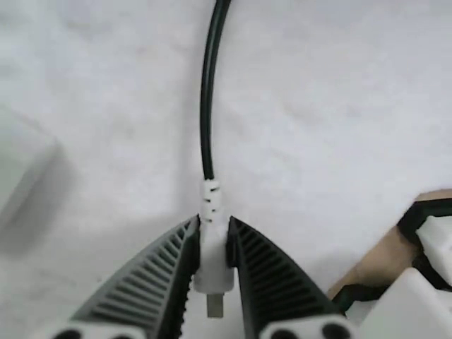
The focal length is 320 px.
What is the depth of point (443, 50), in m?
0.125
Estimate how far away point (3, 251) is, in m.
0.144
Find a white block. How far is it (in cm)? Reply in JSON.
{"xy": [27, 148], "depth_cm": 12.5}
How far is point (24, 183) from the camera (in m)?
0.132
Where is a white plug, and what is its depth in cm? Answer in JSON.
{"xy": [214, 278], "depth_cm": 12.0}
